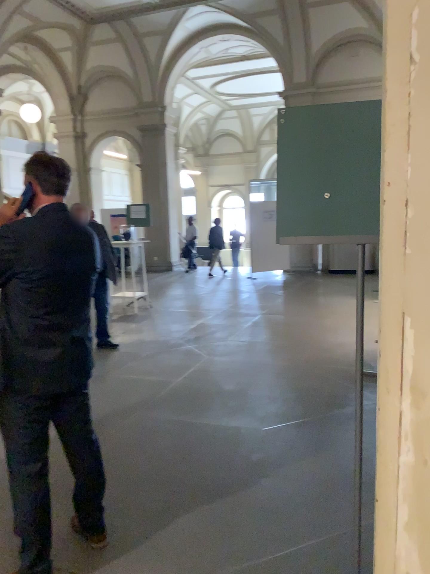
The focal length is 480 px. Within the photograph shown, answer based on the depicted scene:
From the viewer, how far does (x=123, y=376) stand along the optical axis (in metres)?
4.57

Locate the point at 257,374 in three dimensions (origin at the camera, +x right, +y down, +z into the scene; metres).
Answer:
(0.40, 0.85, 4.57)

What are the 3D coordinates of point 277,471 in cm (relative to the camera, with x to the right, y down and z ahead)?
(37, 110, 284)

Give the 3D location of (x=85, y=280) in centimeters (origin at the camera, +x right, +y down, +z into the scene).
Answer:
(-53, -2, 194)

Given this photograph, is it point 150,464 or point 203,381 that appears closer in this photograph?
point 150,464

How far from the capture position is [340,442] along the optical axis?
3.17 m

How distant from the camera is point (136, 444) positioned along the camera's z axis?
320 cm

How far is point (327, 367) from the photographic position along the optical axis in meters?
4.64

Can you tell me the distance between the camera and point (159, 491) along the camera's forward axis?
2654 millimetres

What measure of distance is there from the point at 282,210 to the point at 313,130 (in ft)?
0.82

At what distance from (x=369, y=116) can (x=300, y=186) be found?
266 millimetres

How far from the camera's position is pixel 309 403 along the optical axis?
3805mm

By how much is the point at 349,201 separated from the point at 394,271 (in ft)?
2.49

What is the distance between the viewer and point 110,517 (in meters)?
2.43

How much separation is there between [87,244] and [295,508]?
1.69 meters

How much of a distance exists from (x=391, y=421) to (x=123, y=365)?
4.42 metres

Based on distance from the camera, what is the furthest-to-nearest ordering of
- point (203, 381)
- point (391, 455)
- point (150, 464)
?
point (203, 381), point (150, 464), point (391, 455)

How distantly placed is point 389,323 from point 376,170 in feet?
2.61

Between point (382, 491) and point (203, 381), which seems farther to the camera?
point (203, 381)

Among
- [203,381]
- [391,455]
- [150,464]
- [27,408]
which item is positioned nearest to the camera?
[391,455]

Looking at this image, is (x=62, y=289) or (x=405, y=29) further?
(x=62, y=289)

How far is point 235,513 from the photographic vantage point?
2.44 meters

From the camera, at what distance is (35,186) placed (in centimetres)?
191
